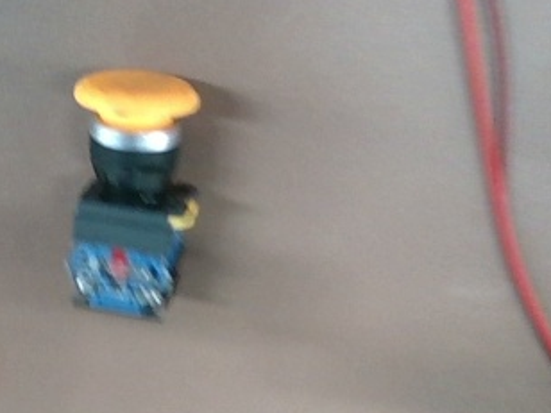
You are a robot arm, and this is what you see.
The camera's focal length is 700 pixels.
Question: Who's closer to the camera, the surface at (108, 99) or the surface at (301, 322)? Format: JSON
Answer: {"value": "surface at (108, 99)"}

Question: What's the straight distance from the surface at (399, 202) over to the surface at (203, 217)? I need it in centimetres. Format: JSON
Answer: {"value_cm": 6.8}

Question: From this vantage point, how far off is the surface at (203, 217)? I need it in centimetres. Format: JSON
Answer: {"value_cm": 25.0}

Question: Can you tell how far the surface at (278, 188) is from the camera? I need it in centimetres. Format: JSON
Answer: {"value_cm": 24.5}

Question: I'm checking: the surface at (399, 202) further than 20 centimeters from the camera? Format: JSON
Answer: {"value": true}

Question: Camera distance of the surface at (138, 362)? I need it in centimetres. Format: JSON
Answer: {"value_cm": 27.1}

